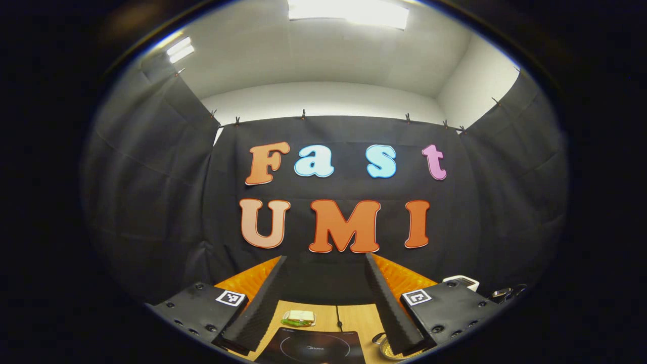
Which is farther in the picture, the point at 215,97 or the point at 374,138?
the point at 215,97

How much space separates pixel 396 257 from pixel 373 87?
90.04 inches

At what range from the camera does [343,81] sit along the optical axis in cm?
184.8

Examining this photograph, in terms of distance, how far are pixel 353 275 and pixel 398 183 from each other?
58.3 centimetres

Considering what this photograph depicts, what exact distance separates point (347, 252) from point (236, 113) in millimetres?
2090

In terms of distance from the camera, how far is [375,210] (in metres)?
0.743

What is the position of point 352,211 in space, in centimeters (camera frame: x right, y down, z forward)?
(14.3, 14.9, 75.5)

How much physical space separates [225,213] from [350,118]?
98.2 centimetres

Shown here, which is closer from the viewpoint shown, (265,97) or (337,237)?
(337,237)

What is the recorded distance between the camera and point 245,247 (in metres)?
0.755

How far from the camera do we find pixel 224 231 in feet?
2.496

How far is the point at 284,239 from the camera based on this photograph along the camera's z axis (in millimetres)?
753

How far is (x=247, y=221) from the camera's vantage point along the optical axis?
30.88 inches

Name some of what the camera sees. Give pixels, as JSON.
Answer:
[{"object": "pot", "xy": [385, 349]}, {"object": "cooktop", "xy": [314, 349]}, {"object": "sandwich", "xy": [299, 318]}]

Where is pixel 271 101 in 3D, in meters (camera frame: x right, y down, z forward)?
(-0.639, -1.162, 1.712)

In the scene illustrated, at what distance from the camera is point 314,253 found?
72.4 cm

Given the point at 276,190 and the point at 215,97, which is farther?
the point at 215,97

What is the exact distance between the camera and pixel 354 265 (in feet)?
2.249
